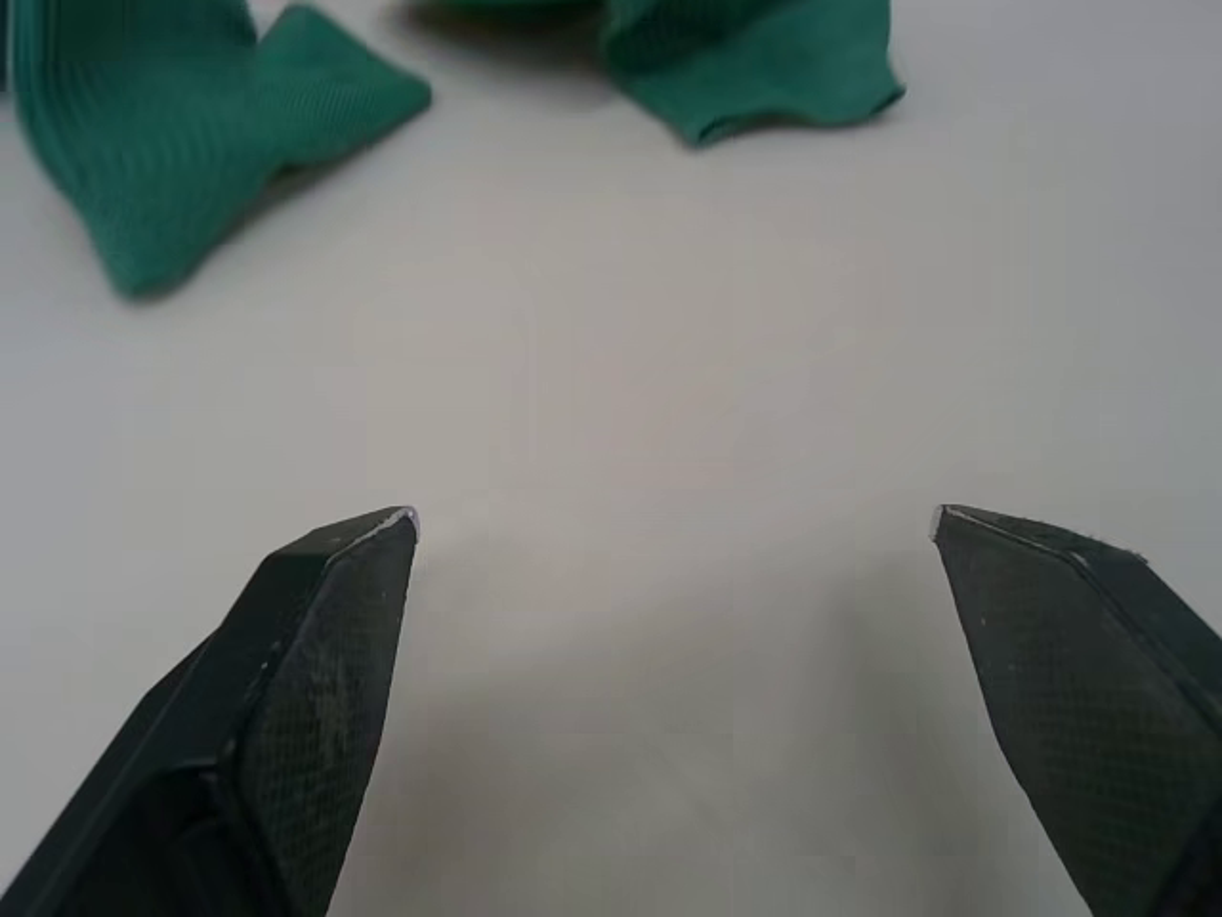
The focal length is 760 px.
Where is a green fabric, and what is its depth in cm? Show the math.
Pixel: (718, 67)
Edge pixels: (611, 72), (892, 72)
Size in the image = 892 - 611 = 281 px
Real size ≈ 8.1 cm
Distance from the camera = focal length * real size / size in the image = 760 * 8.1 / 281 = 21.9 cm
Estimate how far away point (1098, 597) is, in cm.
6.8
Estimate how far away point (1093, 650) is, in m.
0.068
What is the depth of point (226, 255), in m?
0.182
